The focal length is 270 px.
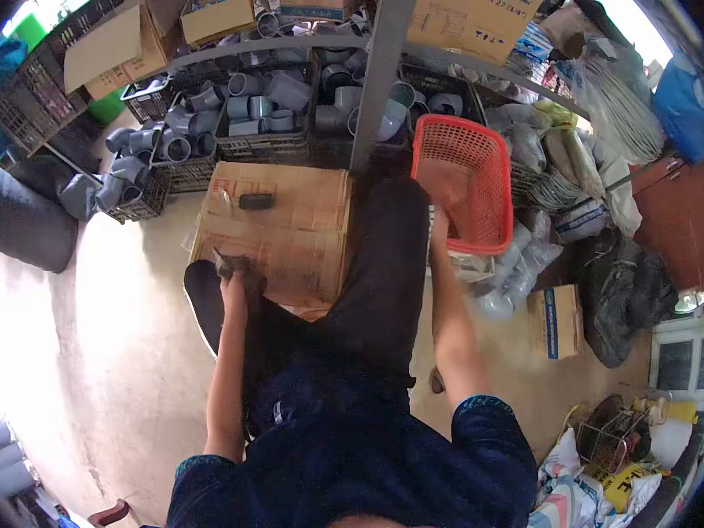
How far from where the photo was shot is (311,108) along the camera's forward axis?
2.912ft

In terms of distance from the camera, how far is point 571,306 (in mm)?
918

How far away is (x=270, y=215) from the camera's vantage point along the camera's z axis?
0.831 metres

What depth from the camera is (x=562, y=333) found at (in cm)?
90.4

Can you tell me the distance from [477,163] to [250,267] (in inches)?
33.93

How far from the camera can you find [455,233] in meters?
0.938

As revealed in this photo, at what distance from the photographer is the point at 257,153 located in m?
0.903

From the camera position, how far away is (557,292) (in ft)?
3.109

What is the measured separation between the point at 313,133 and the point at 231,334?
0.743 m

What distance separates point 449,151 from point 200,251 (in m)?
0.925

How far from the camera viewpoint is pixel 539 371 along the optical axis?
40.59 inches

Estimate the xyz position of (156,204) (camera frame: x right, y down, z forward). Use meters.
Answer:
(-0.848, -0.262, 0.938)

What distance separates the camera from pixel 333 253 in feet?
2.696

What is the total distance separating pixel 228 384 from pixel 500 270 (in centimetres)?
108.4

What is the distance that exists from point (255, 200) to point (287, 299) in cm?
33.7

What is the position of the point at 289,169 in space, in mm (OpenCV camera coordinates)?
(-205, -314, 853)

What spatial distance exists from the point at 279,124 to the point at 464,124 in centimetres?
65.8

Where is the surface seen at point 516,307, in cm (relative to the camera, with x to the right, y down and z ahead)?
(74.4, 19.3, 105.5)
